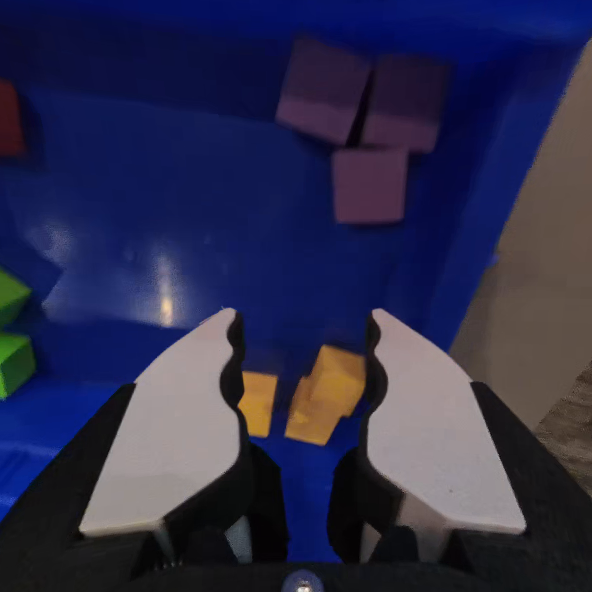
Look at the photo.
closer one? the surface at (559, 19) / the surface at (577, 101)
surface at (559, 19)
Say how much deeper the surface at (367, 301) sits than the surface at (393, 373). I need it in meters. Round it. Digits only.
0.10
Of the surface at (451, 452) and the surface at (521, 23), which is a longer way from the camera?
surface at (521, 23)
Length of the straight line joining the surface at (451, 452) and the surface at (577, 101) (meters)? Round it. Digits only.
0.15
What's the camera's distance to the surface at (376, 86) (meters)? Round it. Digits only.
0.13
